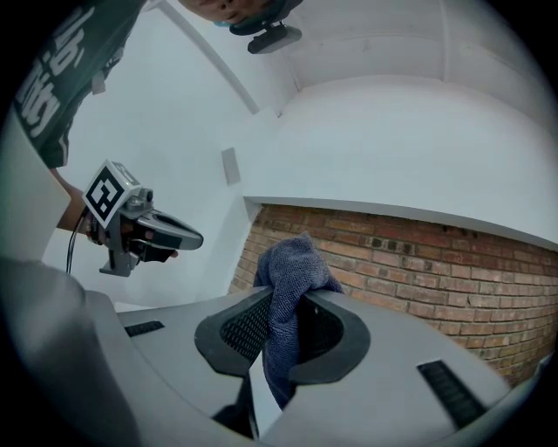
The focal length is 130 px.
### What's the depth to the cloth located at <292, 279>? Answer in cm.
Roughly 8.9 cm

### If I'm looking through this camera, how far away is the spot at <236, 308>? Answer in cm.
Roughly 6.7 cm

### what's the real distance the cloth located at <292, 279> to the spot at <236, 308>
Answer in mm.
Roughly 42 mm

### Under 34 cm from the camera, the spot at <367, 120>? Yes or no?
No

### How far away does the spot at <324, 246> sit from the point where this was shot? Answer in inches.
Roughly 23.8 in

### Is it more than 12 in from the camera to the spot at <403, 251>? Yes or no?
Yes

